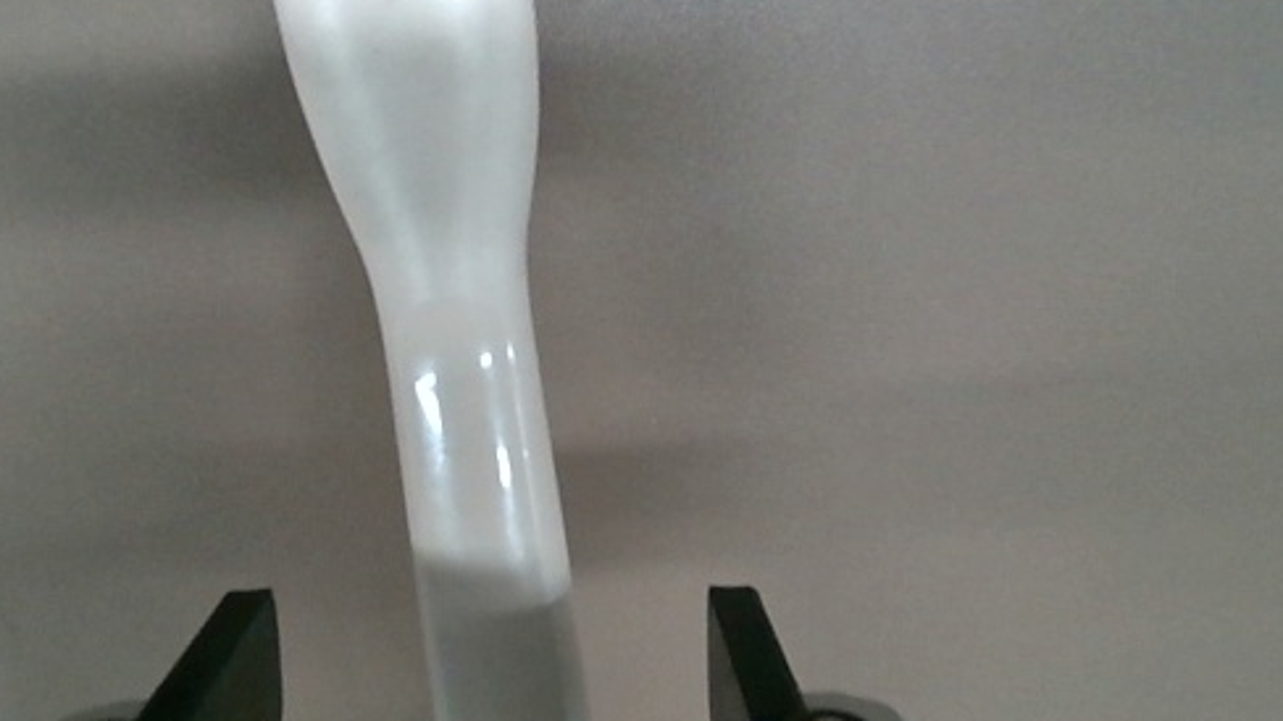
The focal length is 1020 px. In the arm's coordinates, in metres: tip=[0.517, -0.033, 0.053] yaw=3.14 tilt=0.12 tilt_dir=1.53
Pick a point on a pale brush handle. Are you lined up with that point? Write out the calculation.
Pale brush handle: at (474, 522)
Spot straight below the gripper: (491, 630)
Offset right in the picture ~ -0.002 m
Offset up in the picture ~ 0.023 m
Picture right, in the arm's axes = (cos(yaw), sin(yaw)) = (cos(3.14), sin(3.14)) = (-1.000, 0.002)
Picture up, in the arm's axes = (-sin(yaw), cos(yaw)) = (-0.002, -1.000)
Move = offset right * picture right + offset up * picture up = -0.002 * (-1.000, 0.002) + 0.023 * (-0.002, -1.000) = (0.002, -0.023) m
Goal = tip + move = (0.517, -0.033) + (0.002, -0.023) = (0.519, -0.056) m
Length of the move = sqrt(0.002**2 + (-0.023)**2) = 0.023 m
Lined up (within 0.02 m)? 0.023 >= 0.02, so no
